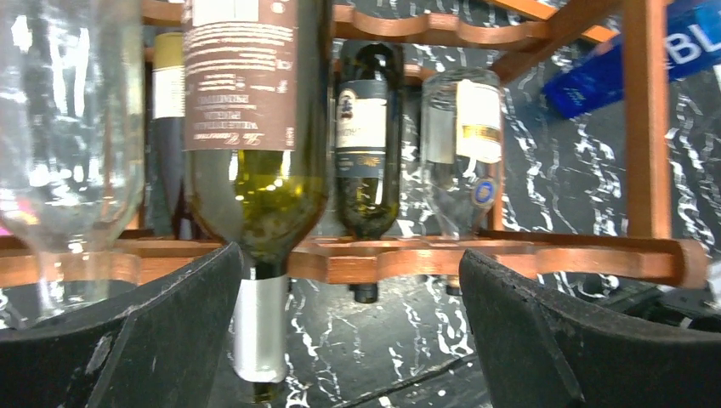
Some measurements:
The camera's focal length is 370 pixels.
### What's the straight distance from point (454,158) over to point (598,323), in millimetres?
The distance is about 347 mm.

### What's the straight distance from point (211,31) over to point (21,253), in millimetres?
The distance is about 151 mm.

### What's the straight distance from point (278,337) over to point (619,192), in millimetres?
The distance is about 534 mm.

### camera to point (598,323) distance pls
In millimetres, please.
It's about 71 mm away.

